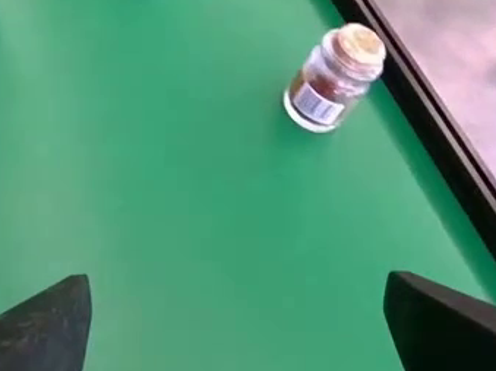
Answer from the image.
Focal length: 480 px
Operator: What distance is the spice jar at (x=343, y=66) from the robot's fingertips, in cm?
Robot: 20.0 cm
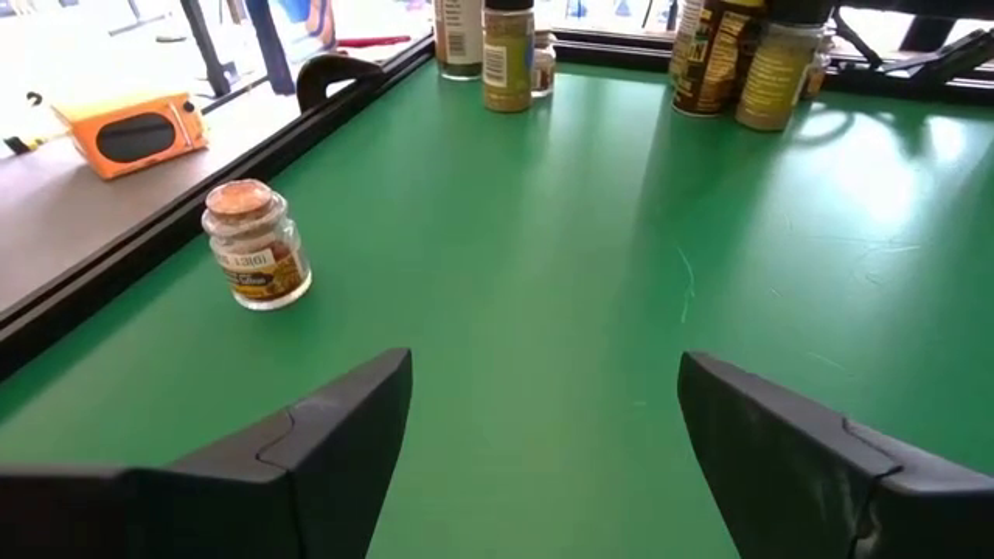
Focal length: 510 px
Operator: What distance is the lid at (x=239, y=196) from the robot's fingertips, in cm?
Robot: 19.8 cm
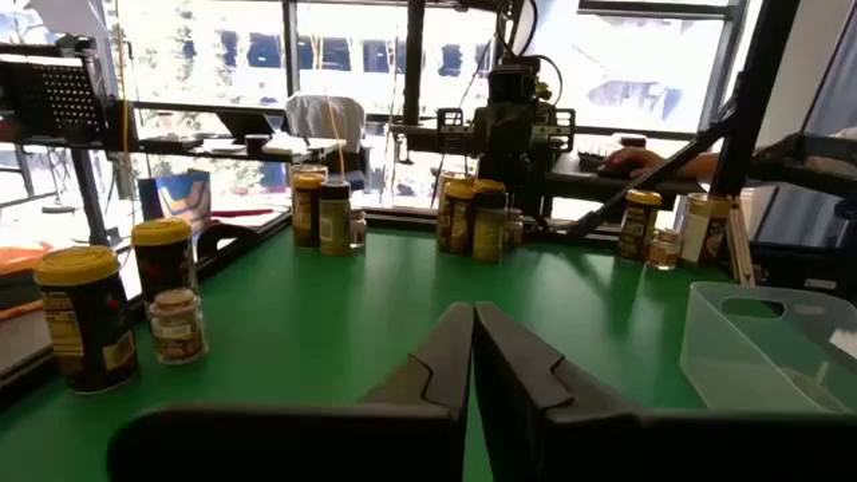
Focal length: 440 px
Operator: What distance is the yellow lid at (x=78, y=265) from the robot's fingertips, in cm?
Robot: 33.0 cm
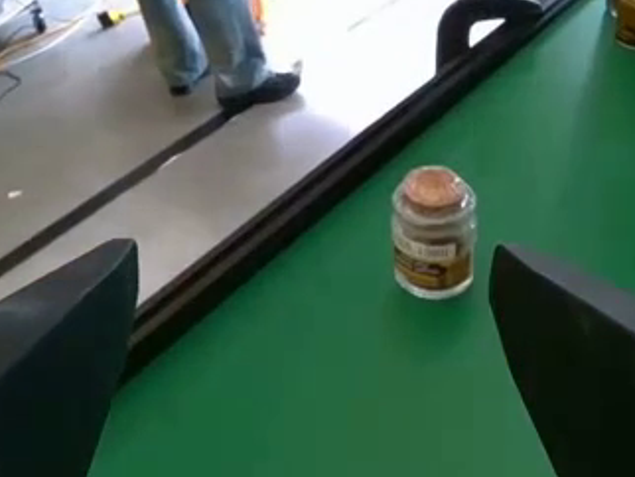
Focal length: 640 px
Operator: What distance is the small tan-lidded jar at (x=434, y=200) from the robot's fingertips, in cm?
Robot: 20.1 cm
